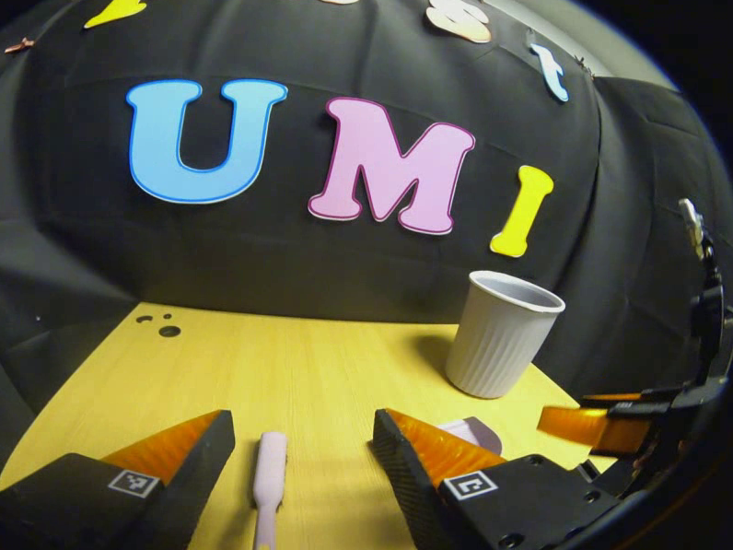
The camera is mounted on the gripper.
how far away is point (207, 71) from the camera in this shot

Around 342 mm

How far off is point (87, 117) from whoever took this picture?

Around 298 mm

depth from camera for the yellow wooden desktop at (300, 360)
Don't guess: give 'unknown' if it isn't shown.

Around 559 mm

